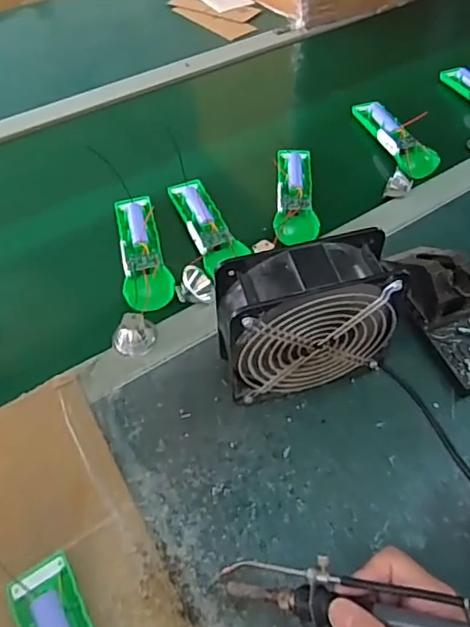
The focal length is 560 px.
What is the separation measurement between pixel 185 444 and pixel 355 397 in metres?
0.154

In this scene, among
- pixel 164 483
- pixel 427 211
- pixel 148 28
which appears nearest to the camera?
pixel 164 483

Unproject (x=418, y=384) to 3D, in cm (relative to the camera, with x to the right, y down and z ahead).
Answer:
(16.8, 5.8, 52.6)

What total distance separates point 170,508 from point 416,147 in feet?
1.630

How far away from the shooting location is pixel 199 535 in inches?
18.27

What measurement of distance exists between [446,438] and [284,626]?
7.48 inches

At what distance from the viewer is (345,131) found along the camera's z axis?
0.780m

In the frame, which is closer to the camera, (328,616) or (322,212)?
(328,616)

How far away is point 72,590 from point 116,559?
36 mm

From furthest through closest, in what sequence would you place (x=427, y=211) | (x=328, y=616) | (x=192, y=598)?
(x=427, y=211) > (x=192, y=598) > (x=328, y=616)

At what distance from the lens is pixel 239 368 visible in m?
0.467

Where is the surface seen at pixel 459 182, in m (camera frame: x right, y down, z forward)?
(0.275, -0.165, 0.660)

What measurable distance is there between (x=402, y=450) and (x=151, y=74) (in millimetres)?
647

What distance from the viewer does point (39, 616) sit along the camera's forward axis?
40.8 cm

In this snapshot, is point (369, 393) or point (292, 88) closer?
point (369, 393)

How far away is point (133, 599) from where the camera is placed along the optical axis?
1.429ft

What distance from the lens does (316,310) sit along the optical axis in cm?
44.1

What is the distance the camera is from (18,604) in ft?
1.377

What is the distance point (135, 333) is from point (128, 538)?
0.565 feet

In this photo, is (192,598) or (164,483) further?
(164,483)

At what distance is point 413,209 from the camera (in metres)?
0.648

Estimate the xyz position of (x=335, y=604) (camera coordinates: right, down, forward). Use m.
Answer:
(0.062, 0.169, 0.378)

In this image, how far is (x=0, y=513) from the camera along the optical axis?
1.538ft
